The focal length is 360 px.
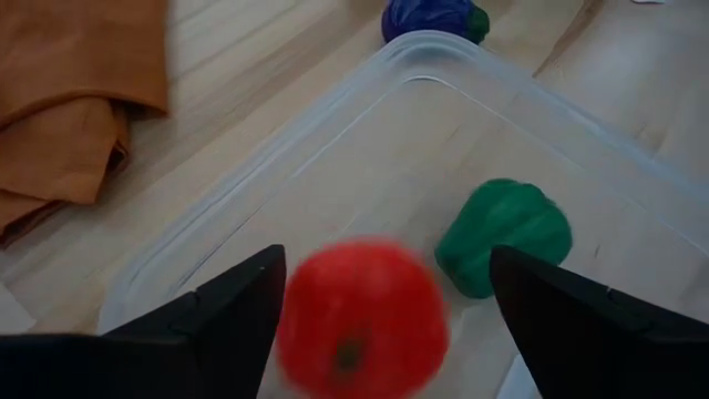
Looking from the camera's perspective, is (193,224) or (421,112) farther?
(421,112)

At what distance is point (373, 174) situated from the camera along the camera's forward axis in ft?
0.657

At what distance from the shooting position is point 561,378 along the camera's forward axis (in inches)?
3.00

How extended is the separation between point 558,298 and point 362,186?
130mm

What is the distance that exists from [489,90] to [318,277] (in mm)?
188

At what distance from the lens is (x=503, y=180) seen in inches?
6.33

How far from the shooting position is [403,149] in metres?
0.210

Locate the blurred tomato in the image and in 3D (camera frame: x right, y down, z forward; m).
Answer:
[360, 316], at (0.001, 0.034, 0.108)

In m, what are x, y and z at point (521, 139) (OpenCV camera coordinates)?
(0.103, -0.040, 0.223)

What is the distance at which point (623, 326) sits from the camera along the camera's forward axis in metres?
0.060

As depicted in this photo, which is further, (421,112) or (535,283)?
(421,112)

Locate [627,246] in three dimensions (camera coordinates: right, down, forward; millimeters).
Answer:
(150, 24, 196)

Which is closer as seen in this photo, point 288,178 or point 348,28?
point 288,178

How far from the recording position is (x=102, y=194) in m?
0.179

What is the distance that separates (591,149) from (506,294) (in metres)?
0.178

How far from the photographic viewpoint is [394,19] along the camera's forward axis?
226 mm

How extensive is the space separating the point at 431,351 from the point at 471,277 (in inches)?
1.72

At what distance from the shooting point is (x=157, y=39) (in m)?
0.207
